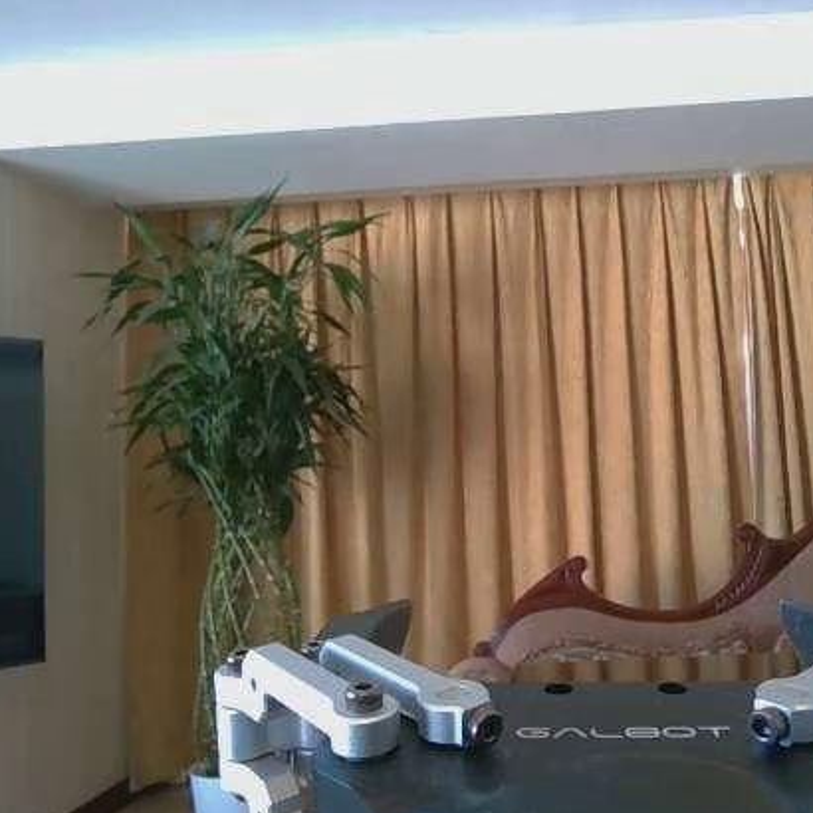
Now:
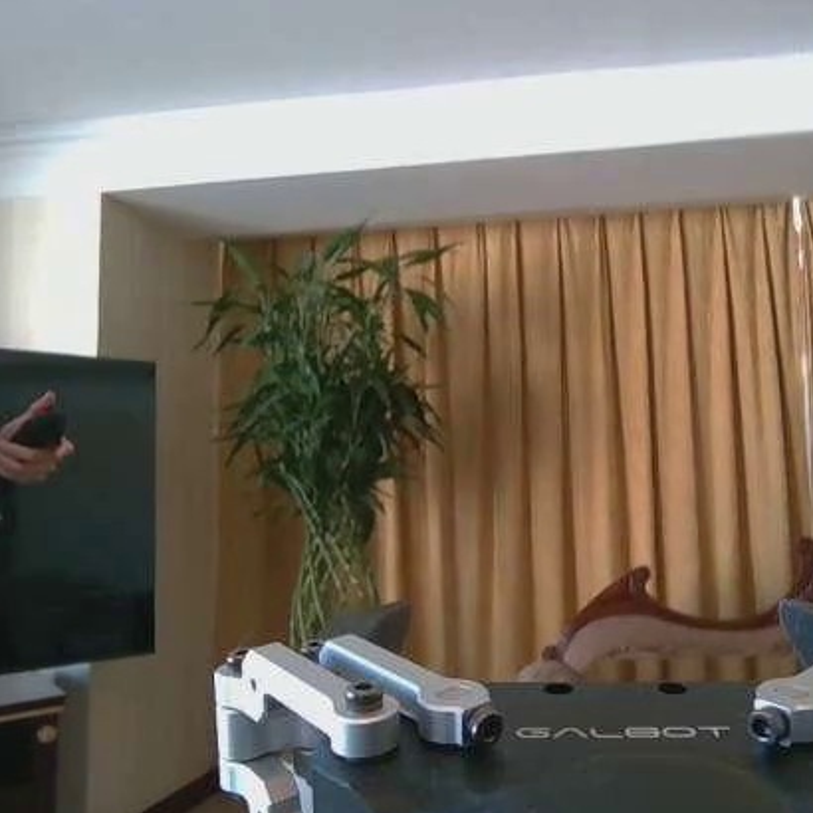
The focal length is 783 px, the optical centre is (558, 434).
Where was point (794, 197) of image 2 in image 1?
[735, 173]
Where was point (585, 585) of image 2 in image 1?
[521, 577]
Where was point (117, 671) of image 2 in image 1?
[4, 682]
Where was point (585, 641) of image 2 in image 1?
[519, 636]
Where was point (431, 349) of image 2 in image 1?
[355, 329]
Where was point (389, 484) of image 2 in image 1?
[309, 473]
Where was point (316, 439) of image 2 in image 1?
[226, 424]
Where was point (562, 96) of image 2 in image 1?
[491, 57]
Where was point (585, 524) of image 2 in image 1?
[521, 512]
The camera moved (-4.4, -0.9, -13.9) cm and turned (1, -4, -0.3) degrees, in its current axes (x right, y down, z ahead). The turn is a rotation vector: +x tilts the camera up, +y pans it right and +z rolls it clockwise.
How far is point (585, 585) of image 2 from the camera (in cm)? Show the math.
Match in image 1: (521, 577)
Lens distortion: small
Corrected for the turn = (521, 577) rotated by (-1, 4, 0.3) degrees = (575, 591)
Shift in x = 575 - 585 = -10 px
Pixels from centre = 575 - 558 = 17 px
Depth = (focal length × move right - pixels from centre × move ahead) / shift = (783 × (-4.4) - 17 × (-13.9)) / (-10) = (-3445.2 - (-236.3)) / (-10) = -3208.9 / (-10) = 320.9 cm
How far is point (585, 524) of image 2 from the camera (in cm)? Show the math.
Match in image 1: (521, 512)
Lens distortion: small
Corrected for the turn = (521, 512) rotated by (-1, 4, 0.3) degrees = (575, 526)
Shift in x = 575 - 585 = -10 px
Pixels from centre = 575 - 558 = 17 px
Depth = (focal length × move right - pixels from centre × move ahead) / shift = (783 × (-4.4) - 17 × (-13.9)) / (-10) = (-3445.2 - (-236.3)) / (-10) = -3208.9 / (-10) = 320.9 cm
